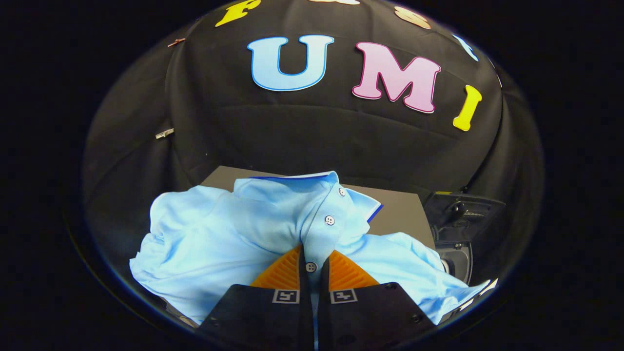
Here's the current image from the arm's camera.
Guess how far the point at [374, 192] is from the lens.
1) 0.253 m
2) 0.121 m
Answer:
1
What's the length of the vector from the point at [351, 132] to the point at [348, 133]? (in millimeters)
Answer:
13 mm
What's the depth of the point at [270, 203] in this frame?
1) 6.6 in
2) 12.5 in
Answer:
1
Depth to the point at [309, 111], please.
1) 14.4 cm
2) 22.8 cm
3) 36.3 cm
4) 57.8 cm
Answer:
4
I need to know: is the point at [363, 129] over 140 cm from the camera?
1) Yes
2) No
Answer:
2
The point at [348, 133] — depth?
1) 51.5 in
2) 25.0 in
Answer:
2
